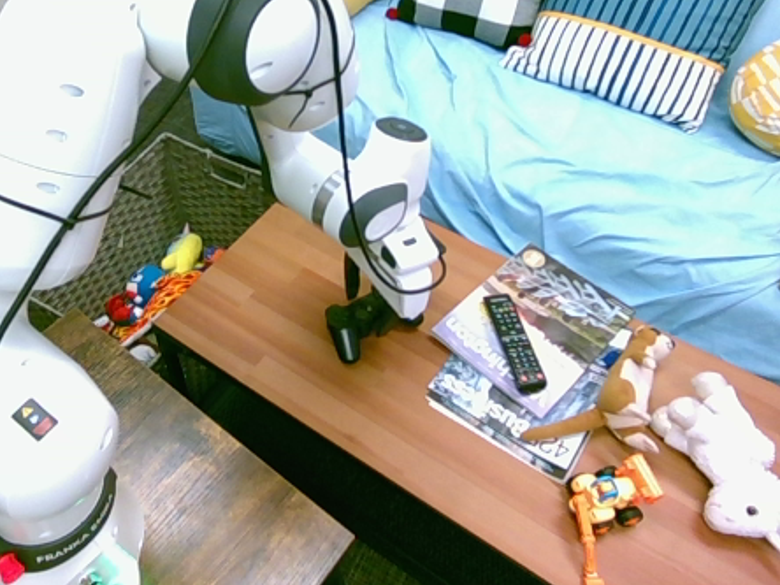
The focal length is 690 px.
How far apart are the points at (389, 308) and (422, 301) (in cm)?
6.9
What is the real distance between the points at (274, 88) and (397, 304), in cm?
54.1
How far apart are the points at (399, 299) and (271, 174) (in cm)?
24.9
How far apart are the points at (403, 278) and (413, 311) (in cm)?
6.0
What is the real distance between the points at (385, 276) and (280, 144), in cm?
26.2
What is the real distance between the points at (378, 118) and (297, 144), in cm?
10.7
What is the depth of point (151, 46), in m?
0.47
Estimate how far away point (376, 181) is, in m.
0.81
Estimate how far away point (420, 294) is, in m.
0.92
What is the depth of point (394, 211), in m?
0.82
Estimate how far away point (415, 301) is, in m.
0.92
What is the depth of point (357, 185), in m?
0.80
